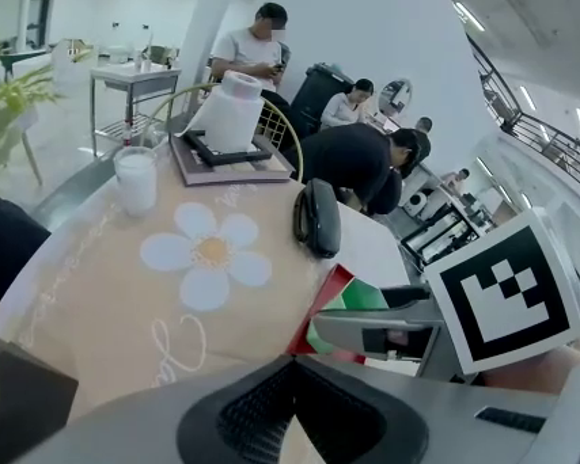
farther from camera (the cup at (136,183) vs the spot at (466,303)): the cup at (136,183)
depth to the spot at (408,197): 2.97 metres
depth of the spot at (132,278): 0.19 metres
